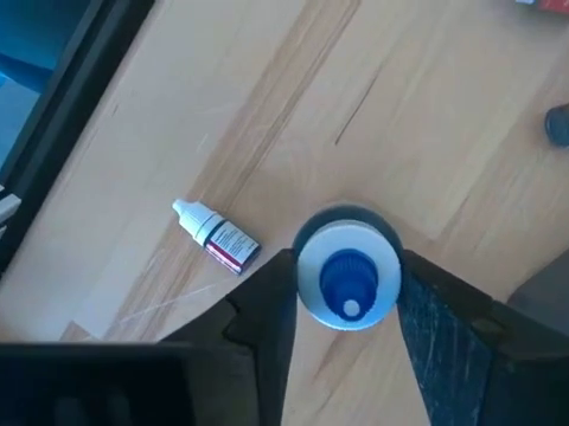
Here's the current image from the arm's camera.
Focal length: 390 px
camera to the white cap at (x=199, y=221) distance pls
0.187 metres

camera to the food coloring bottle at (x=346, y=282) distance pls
0.089 metres

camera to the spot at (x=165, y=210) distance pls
0.208 metres

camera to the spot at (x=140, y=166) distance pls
0.209 metres

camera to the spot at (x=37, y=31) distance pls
0.434 metres

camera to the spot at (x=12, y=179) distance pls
0.213 metres

